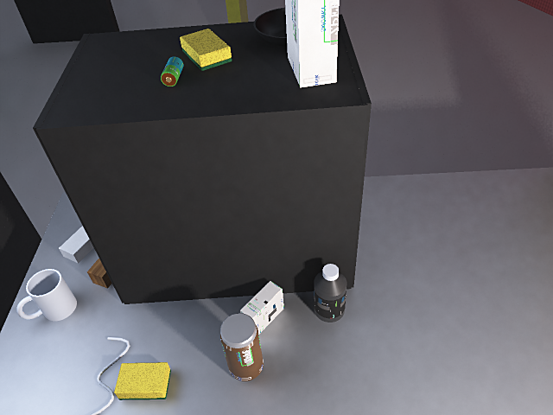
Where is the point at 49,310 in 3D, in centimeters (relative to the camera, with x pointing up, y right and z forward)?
(-21.2, -46.6, 97.9)

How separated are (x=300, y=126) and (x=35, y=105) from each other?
8.309 feet

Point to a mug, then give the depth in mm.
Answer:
(51, 302), 964 mm

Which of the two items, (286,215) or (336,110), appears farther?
(286,215)

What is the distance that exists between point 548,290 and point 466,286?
0.540 ft

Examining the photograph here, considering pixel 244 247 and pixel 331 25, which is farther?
pixel 244 247

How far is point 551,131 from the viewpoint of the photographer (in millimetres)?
2311

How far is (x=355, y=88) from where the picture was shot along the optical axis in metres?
0.729

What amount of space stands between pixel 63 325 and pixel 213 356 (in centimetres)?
33.5

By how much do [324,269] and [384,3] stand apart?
3.103 meters

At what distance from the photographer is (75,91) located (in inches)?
30.41

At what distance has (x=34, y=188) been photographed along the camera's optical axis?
2237 mm

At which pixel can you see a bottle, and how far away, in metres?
(329, 294), 0.901 metres

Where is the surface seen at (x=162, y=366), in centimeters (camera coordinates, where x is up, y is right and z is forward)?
(-29.5, -21.3, 88.6)

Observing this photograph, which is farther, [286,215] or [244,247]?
[244,247]

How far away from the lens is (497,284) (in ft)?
3.307

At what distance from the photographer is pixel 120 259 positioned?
3.020ft

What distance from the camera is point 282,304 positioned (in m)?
0.979

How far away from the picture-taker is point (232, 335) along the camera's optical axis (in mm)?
804
